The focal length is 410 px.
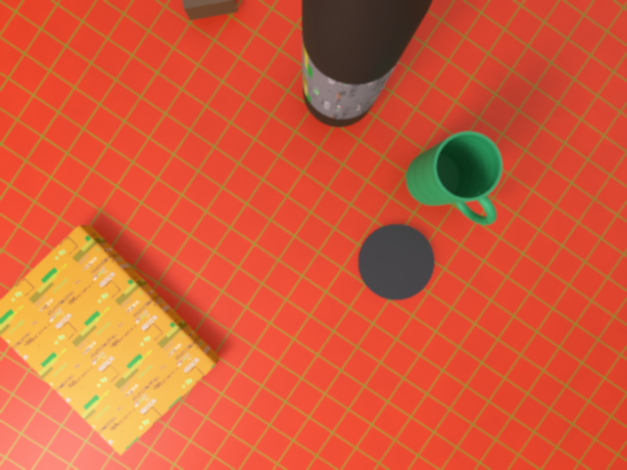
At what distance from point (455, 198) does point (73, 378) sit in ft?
1.530

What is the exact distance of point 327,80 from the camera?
0.354 meters

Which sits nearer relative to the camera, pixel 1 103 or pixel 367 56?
pixel 367 56

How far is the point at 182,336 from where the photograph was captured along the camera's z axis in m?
0.480

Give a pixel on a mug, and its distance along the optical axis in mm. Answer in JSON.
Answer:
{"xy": [458, 174], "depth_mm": 503}

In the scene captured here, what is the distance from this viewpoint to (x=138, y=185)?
0.499 m

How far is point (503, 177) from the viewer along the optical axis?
1.669 ft

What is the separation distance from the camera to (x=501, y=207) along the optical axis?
1.672ft

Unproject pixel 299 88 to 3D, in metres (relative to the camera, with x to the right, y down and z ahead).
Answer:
(-0.017, -0.177, 0.500)

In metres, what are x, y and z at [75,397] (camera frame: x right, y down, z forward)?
(-0.275, 0.188, 0.480)

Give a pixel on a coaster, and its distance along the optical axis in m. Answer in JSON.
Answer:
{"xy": [396, 261], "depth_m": 0.505}

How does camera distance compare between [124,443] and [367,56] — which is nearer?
[367,56]

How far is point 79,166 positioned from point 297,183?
0.261 m

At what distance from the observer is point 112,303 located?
47.7cm

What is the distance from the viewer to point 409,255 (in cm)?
50.5

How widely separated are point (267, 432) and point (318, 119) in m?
0.387

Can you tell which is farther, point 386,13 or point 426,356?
point 426,356

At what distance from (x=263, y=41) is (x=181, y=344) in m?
0.371

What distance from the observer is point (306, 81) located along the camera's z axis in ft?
1.367

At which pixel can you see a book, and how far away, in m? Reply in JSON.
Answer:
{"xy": [103, 338], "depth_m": 0.478}
